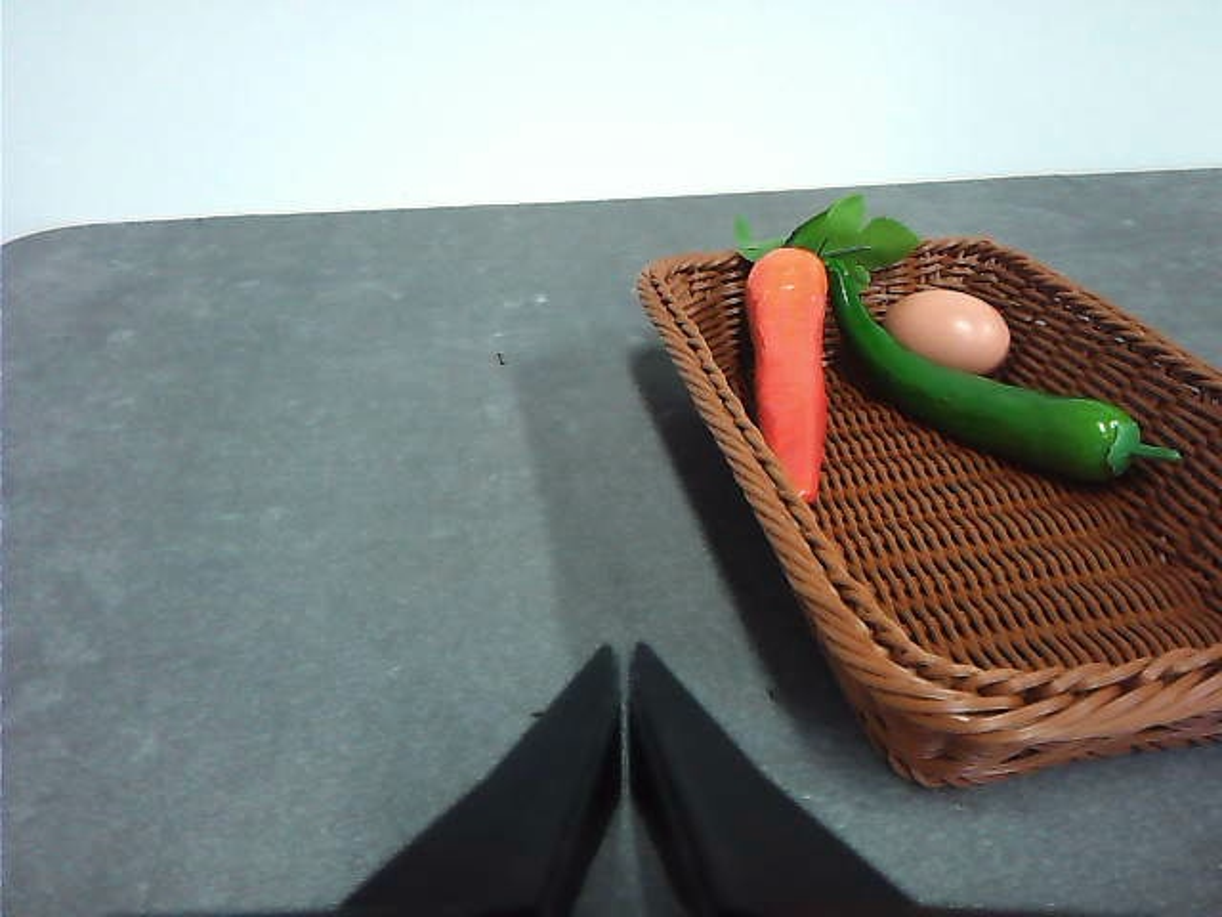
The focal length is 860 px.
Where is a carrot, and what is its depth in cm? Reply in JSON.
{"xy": [787, 281], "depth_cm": 38.8}
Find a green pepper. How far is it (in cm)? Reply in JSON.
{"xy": [1072, 438], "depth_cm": 33.3}
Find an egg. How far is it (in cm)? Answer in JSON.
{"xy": [948, 325], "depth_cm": 40.4}
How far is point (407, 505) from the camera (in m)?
0.36
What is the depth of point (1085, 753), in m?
0.24
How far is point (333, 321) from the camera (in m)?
0.52
